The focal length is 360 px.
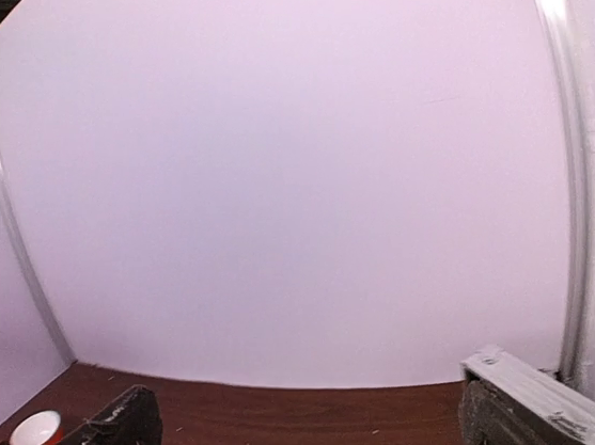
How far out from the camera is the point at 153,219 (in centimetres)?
60.5

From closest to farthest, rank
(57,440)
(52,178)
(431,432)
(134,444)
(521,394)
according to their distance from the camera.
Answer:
(134,444), (521,394), (431,432), (57,440), (52,178)

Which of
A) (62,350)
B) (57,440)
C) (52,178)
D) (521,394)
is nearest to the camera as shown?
(521,394)

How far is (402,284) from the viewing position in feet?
1.621

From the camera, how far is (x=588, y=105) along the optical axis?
319 millimetres

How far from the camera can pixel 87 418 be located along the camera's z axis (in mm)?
596

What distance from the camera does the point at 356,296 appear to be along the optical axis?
0.523 m

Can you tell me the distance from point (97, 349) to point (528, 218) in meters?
0.975

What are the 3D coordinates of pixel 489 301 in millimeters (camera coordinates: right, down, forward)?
(273, 114, 459)

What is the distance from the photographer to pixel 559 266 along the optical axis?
411 mm

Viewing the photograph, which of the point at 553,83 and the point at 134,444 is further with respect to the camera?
the point at 553,83

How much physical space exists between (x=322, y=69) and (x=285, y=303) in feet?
1.157

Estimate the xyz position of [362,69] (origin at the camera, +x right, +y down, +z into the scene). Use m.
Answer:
(0.082, -0.193, 0.426)

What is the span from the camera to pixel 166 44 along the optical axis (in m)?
0.499

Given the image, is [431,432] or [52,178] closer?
[431,432]

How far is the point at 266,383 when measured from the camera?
63.4cm

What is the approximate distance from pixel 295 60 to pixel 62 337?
3.134 ft

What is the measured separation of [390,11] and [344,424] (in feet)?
1.913

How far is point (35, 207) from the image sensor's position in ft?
2.396

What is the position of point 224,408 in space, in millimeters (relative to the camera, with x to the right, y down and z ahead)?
(-132, 336, 590)

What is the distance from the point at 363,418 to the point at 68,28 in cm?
88.2

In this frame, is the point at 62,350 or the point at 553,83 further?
the point at 62,350

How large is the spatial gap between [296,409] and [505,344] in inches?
13.83
